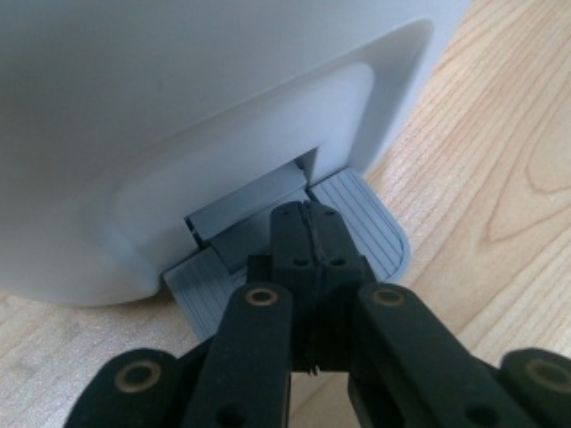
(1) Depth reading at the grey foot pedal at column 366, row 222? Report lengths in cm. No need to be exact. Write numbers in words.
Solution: ten centimetres
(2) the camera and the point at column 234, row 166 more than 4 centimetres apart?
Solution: yes
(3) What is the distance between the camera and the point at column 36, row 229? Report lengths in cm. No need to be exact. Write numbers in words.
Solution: six centimetres
